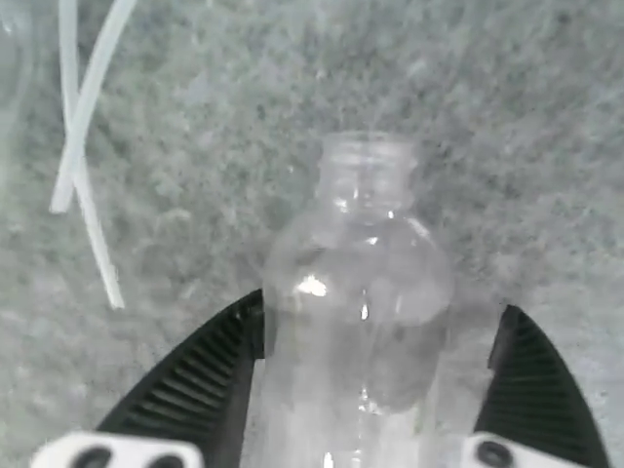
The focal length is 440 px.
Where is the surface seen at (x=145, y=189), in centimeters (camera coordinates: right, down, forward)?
(-4.4, -1.2, 11.2)

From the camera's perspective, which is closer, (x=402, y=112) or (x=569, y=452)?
(x=569, y=452)

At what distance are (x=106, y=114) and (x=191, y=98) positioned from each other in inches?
0.82

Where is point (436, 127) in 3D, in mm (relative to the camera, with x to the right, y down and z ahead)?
(28, -26, 106)

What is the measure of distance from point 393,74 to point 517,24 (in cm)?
2.8

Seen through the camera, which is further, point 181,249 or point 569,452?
point 181,249

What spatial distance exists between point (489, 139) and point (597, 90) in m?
0.026

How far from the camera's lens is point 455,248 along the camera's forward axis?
11.8 cm

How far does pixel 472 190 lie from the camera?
11.2cm

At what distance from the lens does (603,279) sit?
122 millimetres

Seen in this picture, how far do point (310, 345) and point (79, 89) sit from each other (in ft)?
0.278

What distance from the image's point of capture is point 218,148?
108 millimetres

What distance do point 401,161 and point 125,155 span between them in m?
0.068

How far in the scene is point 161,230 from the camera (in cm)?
11.6

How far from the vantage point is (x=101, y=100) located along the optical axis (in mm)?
103

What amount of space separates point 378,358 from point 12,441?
0.416 ft

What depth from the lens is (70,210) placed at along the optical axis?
0.114 metres

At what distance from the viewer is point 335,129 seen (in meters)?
0.106

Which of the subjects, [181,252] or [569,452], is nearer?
[569,452]

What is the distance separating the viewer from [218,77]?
0.332 feet

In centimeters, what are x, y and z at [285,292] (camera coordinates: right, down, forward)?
(-0.9, 1.5, 11.4)
